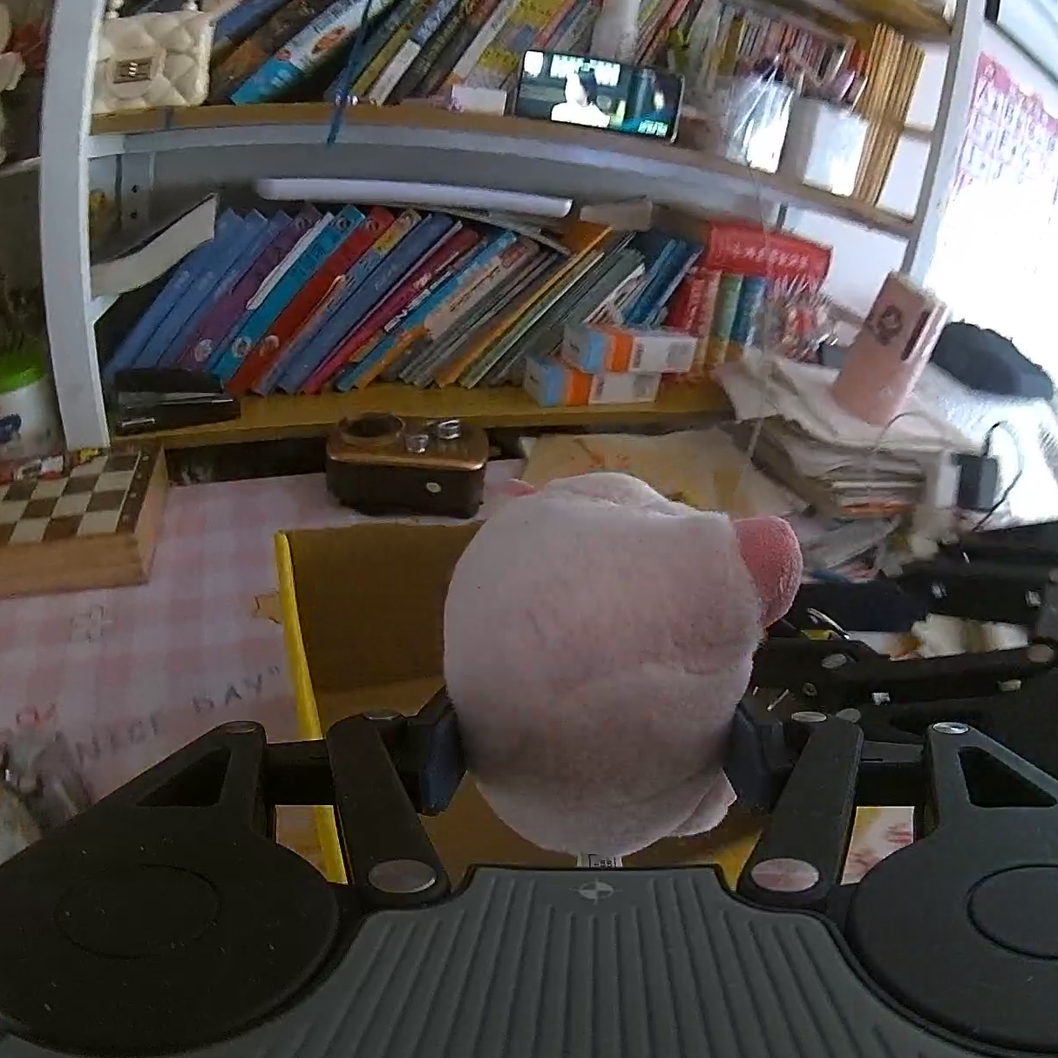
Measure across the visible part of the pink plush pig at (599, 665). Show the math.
Real span: about 5.5 cm
Endpoints: (444, 621), (736, 705)
Span in pixels = sqrt((736 - 444)^2 + (705 - 621)^2) = 304 px
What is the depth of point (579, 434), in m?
0.698
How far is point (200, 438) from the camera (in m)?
0.515
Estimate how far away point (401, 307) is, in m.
0.603
